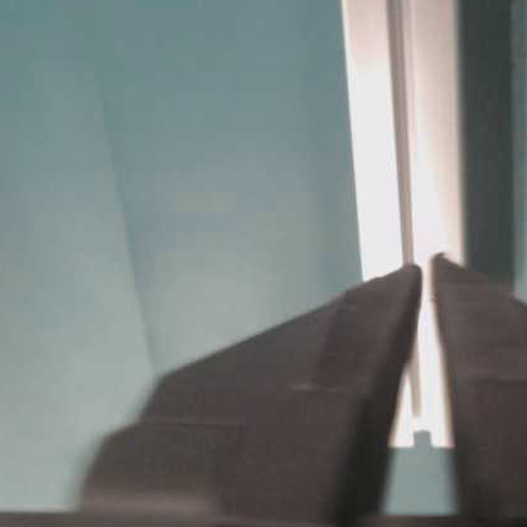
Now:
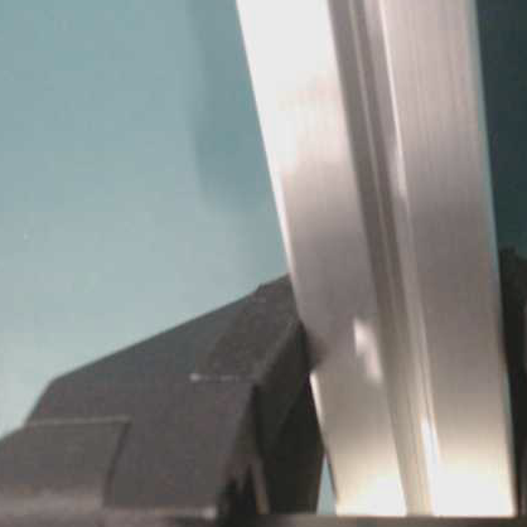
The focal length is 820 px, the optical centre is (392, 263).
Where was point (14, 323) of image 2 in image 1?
[156, 230]
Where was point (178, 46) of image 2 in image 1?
[288, 62]
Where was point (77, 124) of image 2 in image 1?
[218, 104]
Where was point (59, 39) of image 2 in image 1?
[215, 52]
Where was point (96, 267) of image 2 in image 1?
[216, 196]
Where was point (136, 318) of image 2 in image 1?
[237, 231]
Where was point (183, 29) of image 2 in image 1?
[292, 53]
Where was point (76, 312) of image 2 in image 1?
[198, 225]
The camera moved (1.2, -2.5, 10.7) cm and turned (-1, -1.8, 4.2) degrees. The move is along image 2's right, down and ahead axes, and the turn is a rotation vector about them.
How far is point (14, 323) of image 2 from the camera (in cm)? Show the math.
Match in image 1: (156, 230)
Lens distortion: small
With the camera's turn undone = (156, 230) rotated by (1, 1.8, -4.2) degrees = (181, 232)
Parallax in x = 181 − 14 = 167 px
Pixels from centre = 181 − 392 = -211 px
Depth = (focal length × move right − pixels from centre × move ahead) ÷ parallax = (820 × 1.2 − (-211) × 10.7) ÷ 167 = (984 − (-2257.7)) ÷ 167 = 3241.7 ÷ 167 = 19.4 cm
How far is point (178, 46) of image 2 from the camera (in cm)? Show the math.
Match in image 1: (288, 62)
Lens distortion: small
With the camera's turn undone = (288, 62) rotated by (1, 1.8, -4.2) degrees = (299, 55)
Parallax in x = 299 − 178 = 121 px
Pixels from centre = 299 − 392 = -93 px
Depth = (focal length × move right − pixels from centre × move ahead) ÷ parallax = (820 × 1.2 − (-93) × 10.7) ÷ 121 = (984 − (-995.1)) ÷ 121 = 1979.1 ÷ 121 = 16.4 cm
